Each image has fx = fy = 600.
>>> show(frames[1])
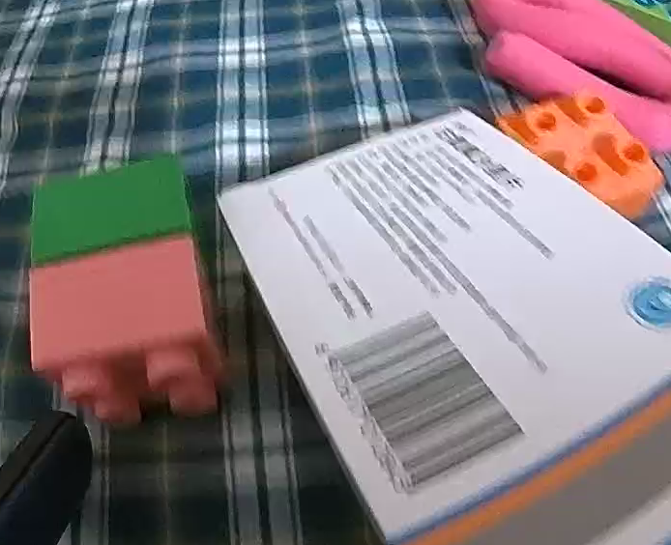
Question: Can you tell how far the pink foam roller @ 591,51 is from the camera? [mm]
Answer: 154 mm

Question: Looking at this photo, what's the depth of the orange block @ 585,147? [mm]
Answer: 130 mm

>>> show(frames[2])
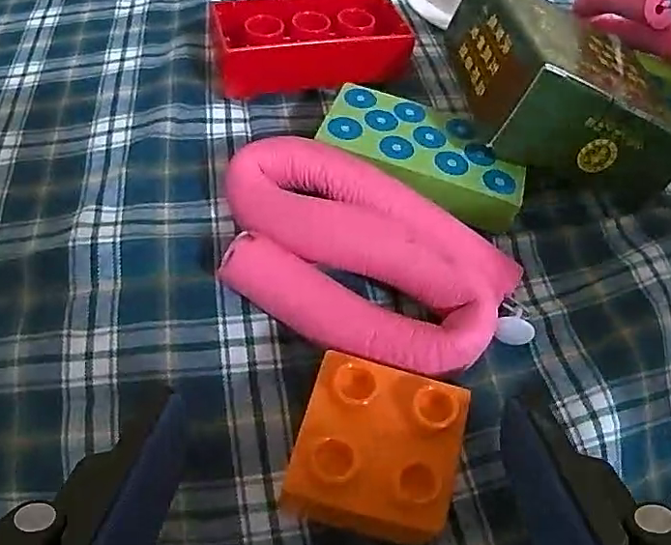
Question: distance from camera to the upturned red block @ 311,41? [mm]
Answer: 177 mm

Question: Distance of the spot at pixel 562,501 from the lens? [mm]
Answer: 81 mm

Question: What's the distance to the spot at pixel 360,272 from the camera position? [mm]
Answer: 142 mm

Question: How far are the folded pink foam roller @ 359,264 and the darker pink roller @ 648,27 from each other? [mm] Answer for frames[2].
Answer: 147 mm

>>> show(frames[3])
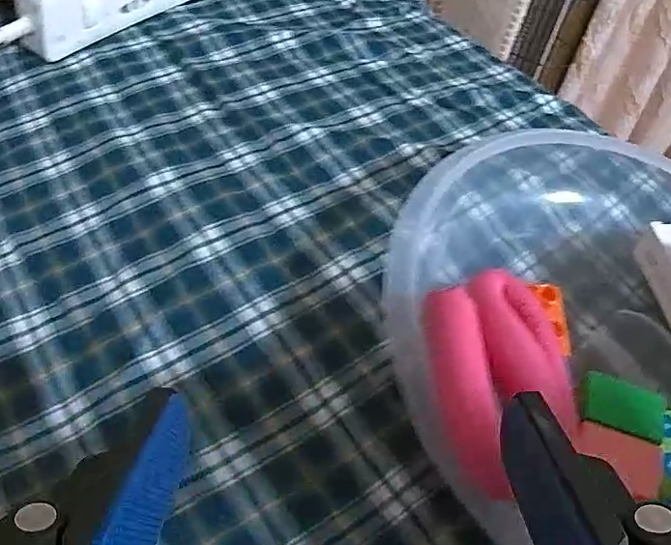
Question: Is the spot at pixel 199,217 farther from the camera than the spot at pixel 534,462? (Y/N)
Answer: Y

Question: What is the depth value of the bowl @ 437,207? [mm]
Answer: 223 mm

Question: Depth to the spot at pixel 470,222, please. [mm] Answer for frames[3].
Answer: 262 mm

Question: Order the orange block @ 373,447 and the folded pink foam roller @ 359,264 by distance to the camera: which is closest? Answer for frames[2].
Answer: The orange block

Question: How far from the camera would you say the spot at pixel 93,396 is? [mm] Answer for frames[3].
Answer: 184 mm

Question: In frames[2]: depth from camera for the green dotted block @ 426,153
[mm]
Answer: 163 mm

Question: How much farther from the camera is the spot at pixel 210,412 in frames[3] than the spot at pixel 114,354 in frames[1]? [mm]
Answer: 94 mm

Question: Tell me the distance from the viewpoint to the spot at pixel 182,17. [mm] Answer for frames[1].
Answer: 182 mm

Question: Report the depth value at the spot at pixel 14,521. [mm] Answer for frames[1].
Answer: 77 mm

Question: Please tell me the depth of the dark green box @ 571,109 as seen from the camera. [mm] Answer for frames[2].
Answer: 145 mm

